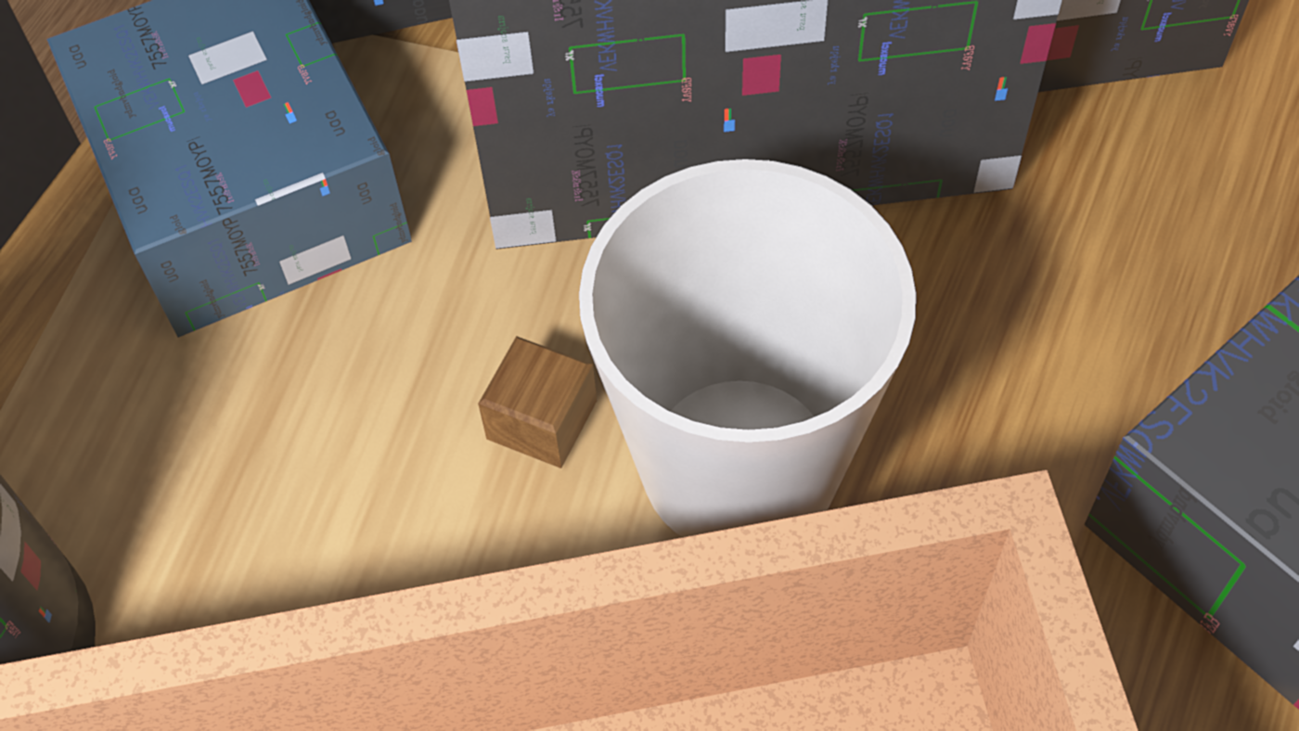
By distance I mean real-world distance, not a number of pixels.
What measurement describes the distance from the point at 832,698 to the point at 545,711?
7.4cm

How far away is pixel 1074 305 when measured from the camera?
0.50m

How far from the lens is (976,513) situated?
0.38 meters

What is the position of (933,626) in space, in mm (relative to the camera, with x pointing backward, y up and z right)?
(-425, -66, 71)

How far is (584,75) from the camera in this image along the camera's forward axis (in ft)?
1.47

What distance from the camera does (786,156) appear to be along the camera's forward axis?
0.49 metres

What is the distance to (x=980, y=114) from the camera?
482 millimetres

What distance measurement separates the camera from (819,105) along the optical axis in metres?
0.47

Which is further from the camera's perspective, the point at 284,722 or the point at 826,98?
the point at 826,98

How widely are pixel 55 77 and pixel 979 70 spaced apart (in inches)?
56.37

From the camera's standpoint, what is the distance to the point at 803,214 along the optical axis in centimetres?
42.2

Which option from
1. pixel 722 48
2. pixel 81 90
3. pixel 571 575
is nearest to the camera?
pixel 571 575

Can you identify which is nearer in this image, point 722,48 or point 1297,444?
point 1297,444

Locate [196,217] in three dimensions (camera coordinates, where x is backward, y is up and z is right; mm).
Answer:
(-465, 41, -124)

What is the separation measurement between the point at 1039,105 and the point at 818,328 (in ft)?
0.45

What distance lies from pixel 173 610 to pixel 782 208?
19.5cm

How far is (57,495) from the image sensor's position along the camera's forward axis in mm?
473
